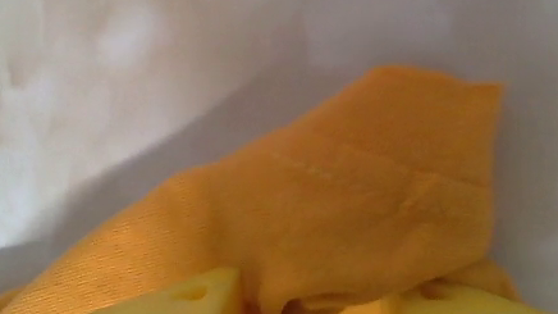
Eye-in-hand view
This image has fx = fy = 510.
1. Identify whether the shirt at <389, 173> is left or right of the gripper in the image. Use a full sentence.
Horizontally, the shirt at <389, 173> is offset from the gripper to the right.
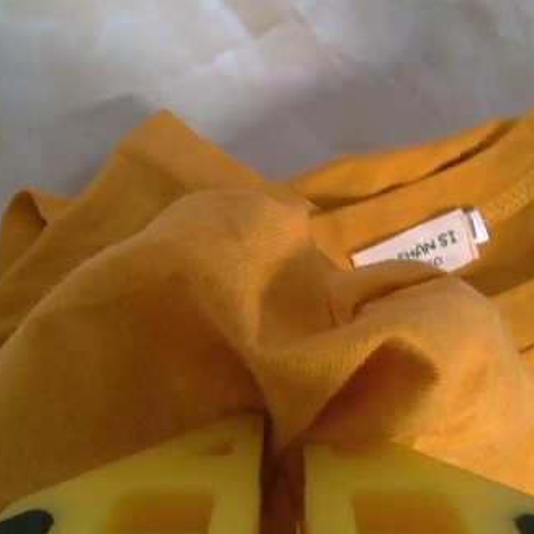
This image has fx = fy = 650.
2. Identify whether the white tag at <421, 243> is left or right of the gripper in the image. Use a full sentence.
Horizontally, the white tag at <421, 243> is offset from the gripper to the right.
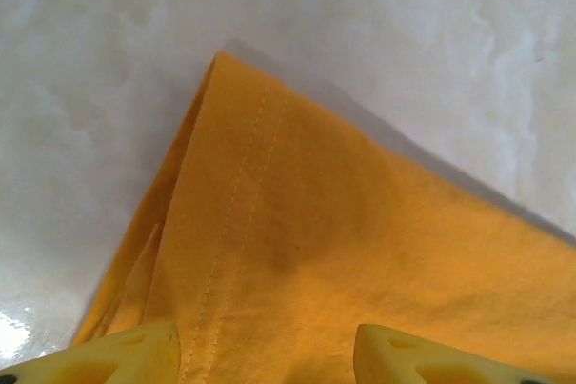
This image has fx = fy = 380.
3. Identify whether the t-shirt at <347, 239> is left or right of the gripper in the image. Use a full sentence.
Horizontally, the t-shirt at <347, 239> is offset from the gripper to the right.
